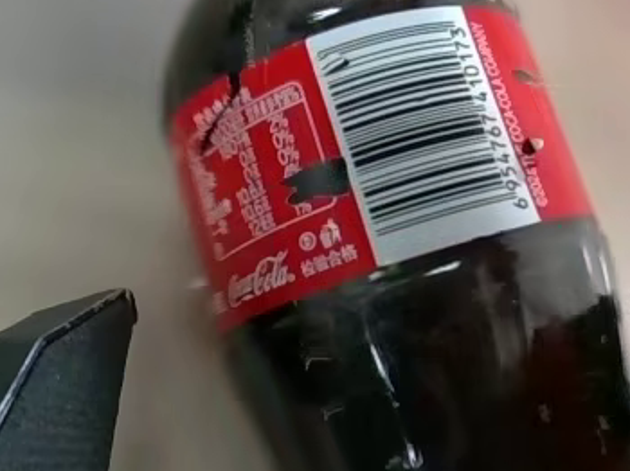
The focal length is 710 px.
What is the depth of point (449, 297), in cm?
8.1
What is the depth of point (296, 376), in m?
0.08
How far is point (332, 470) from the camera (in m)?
0.08
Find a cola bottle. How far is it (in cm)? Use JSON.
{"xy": [402, 239], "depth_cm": 8.3}
